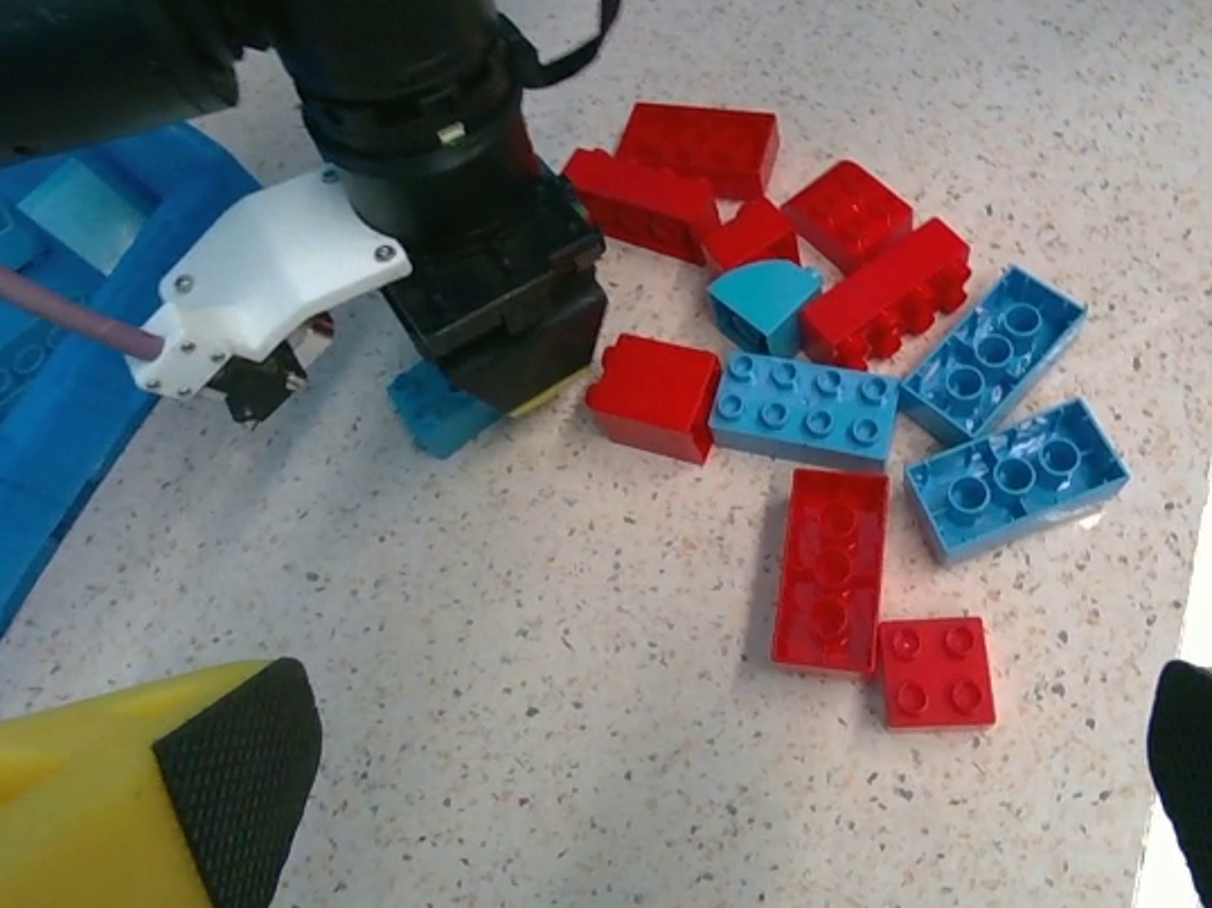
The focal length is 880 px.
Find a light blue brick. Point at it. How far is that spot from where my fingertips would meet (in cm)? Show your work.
Where the fingertips would meet: at (732, 713), depth ≈ 9.3 cm
Light blue brick: at (1019, 330), depth ≈ 31.4 cm
Forward = object depth - fingertip depth = 31.4 - 9.3 = 22.1 cm
Right of the fingertips ≈ 10.6 cm
Down from the fingertips ≈ -5.6 cm
Total distance = √(forward² + right² + down²) = √(22.1² + 10.6² + (-5.6)²) = 25.1 cm
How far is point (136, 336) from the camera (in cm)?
23.0
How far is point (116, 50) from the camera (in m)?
0.184
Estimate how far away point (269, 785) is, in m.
0.085
